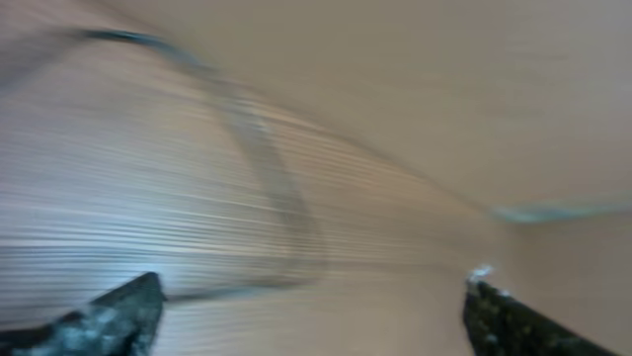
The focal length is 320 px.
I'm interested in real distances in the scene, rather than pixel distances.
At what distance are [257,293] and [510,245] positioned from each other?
89.7 cm

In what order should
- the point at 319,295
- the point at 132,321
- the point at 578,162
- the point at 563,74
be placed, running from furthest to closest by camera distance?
the point at 578,162, the point at 563,74, the point at 319,295, the point at 132,321

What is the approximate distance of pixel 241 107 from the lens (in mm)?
299

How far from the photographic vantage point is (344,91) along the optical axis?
0.348 meters

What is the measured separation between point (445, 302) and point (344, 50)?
1.422 feet

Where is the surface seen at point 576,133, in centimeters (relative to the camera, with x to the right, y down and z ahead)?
(38.2, -6.7, 46.8)

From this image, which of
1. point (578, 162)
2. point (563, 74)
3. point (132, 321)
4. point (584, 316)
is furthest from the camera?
point (584, 316)

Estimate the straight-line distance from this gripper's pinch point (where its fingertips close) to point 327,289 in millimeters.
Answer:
243

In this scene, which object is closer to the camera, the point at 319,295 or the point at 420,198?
the point at 319,295

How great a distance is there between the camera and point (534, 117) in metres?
0.421

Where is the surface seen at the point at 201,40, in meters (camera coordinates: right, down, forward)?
(-0.095, -0.114, 0.264)

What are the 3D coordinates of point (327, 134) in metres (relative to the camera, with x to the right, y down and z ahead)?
(0.012, -0.053, 0.389)

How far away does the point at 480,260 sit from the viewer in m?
0.698

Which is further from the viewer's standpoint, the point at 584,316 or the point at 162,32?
the point at 584,316

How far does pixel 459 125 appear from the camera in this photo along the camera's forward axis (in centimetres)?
43.2

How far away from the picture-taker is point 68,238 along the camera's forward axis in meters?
0.180

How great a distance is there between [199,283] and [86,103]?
14.1 centimetres

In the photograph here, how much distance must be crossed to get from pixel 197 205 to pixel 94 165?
7.2 centimetres

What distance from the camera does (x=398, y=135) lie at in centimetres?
45.0

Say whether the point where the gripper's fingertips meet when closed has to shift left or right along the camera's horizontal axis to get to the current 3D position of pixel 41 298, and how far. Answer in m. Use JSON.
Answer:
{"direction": "left", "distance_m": 0.143}

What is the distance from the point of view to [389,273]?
419 mm

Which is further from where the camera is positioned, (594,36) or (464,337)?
(464,337)

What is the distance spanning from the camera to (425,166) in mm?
554

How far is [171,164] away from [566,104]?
0.456 metres

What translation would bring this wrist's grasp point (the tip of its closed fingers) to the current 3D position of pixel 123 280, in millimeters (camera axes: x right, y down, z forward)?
(-118, 29, 100)

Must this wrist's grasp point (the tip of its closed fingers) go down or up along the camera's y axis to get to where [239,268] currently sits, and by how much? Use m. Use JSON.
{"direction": "down", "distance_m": 0.038}

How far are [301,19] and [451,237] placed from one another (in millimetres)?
503
